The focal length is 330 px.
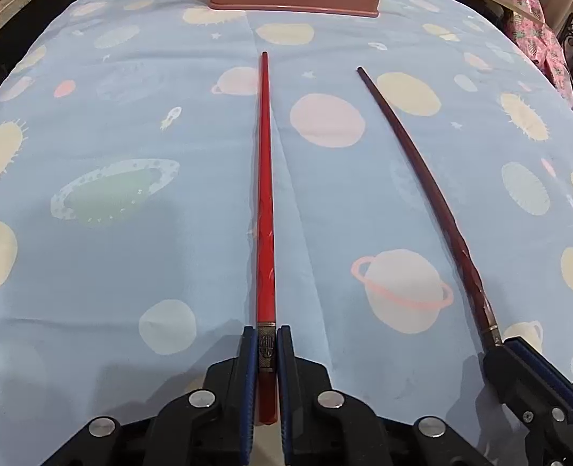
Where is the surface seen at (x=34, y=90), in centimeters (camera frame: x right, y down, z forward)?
(-20.6, -12.3, 19.3)

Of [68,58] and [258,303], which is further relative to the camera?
[68,58]

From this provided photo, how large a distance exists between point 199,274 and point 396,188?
0.113 meters

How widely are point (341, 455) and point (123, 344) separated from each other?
99 millimetres

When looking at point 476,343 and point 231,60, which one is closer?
point 476,343

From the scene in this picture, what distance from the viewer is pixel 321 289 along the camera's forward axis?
140 mm

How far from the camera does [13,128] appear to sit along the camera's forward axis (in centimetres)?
17.2

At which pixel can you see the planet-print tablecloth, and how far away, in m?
[105, 235], 0.141 m

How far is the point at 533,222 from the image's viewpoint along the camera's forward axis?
6.96 inches

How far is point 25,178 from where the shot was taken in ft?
0.499

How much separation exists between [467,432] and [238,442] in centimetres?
11.4

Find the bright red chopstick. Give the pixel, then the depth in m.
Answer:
(264,182), 0.163 m

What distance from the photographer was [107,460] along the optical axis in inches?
1.97

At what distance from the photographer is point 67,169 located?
0.517 feet

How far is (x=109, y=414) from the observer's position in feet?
0.337

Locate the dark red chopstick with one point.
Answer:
(439, 202)

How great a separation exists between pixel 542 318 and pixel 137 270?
22.0 centimetres

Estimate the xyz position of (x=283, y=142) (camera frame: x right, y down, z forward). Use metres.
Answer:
(-0.002, -0.050, 0.179)

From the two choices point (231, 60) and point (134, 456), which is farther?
point (231, 60)

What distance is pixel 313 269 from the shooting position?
14.4 cm
